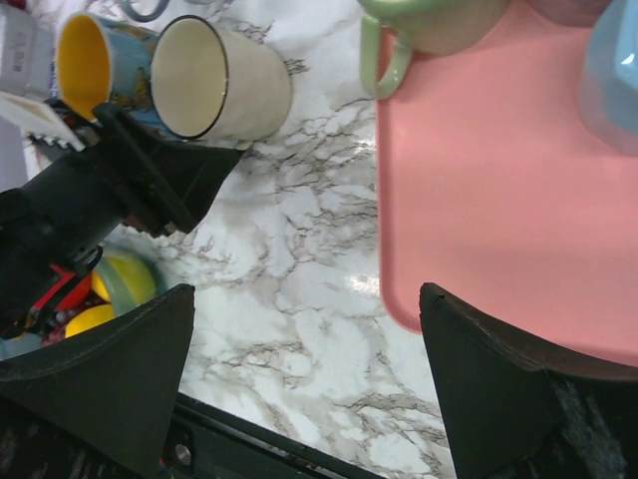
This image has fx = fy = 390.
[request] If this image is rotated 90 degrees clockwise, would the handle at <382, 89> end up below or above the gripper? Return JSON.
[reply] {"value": "below"}
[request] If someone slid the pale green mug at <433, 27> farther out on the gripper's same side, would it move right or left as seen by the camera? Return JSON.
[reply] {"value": "right"}
